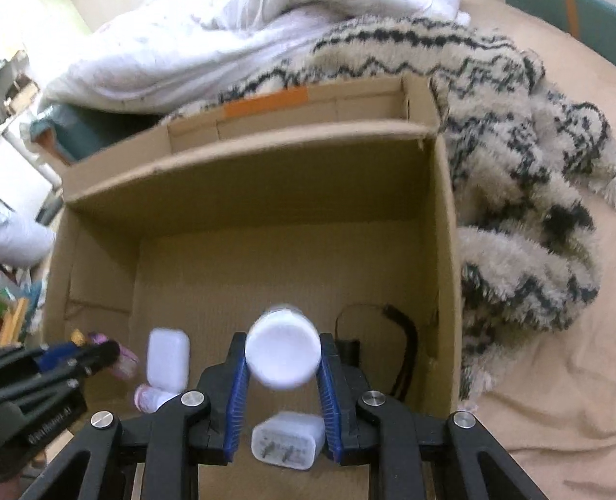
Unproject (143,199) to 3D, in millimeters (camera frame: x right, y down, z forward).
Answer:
(-122, -40, 198)

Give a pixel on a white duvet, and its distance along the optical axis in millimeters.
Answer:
(262,22), 499 millimeters

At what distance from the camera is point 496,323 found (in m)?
0.18

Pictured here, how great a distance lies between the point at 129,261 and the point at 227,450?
27.3cm

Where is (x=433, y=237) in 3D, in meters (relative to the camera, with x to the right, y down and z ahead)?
(0.070, -0.007, 0.158)

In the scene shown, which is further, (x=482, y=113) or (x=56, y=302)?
(x=482, y=113)

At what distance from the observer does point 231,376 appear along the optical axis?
0.287 feet

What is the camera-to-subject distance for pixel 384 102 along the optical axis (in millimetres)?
275

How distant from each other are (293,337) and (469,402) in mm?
152

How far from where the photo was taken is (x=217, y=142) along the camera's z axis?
332 millimetres

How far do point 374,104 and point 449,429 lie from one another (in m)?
0.29

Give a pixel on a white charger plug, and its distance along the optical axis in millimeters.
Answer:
(286, 440), 159 millimeters

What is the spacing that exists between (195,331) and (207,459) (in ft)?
0.65

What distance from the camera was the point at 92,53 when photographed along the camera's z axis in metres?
0.35

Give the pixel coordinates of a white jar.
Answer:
(283,352)

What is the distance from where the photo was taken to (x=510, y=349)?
17.4 cm

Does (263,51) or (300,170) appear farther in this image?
(263,51)

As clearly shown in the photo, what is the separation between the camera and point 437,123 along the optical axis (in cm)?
12.4

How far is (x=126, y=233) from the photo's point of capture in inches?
10.61

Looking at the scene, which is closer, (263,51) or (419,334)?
(419,334)

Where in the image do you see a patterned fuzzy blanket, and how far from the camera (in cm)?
(529, 172), 16.8 cm
